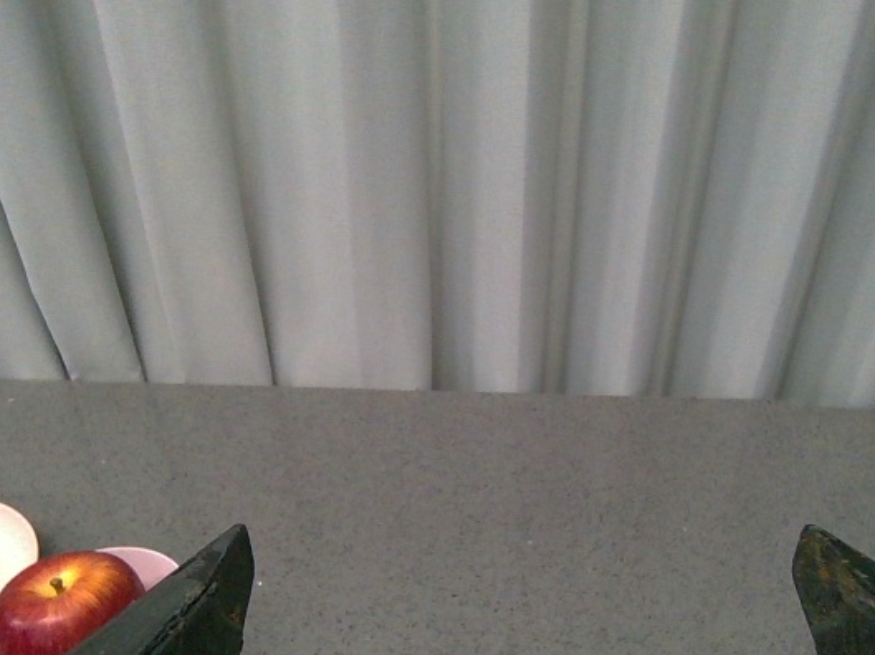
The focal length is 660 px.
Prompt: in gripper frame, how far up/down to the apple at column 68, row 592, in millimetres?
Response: It's 200mm down.

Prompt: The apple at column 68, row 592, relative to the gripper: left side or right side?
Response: I'm going with left.

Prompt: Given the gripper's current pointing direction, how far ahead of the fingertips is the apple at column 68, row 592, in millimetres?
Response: The apple at column 68, row 592: 175mm.

